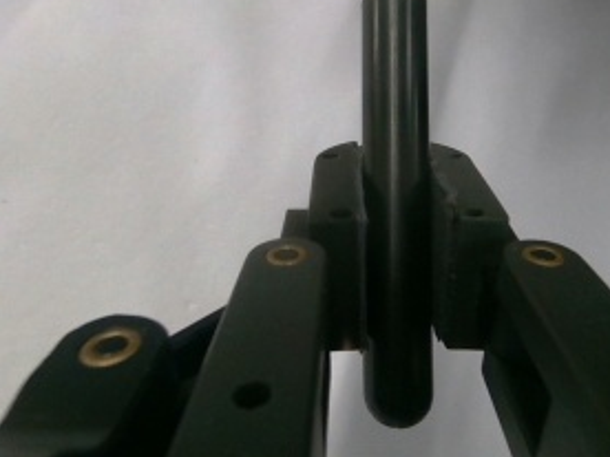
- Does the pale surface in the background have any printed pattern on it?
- No, it looks plain
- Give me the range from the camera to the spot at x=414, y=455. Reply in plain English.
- Approximately 134 mm.
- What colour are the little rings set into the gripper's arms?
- The little rings are a brassy gold colour.
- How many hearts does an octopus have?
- Three
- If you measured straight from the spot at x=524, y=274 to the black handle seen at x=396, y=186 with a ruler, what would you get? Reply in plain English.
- ~30 mm
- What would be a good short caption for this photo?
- Gripper holding a dark rod
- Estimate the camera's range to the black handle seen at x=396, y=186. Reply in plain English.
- The camera is 91 mm from the black handle seen at x=396, y=186.
